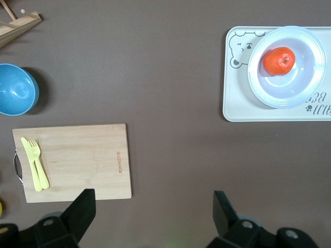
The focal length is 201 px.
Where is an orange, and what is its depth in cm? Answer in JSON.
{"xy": [279, 61], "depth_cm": 51.7}
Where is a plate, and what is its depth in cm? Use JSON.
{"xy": [304, 78], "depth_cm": 58.3}
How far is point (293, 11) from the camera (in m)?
0.549
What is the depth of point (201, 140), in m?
0.611
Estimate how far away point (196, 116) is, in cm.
59.6
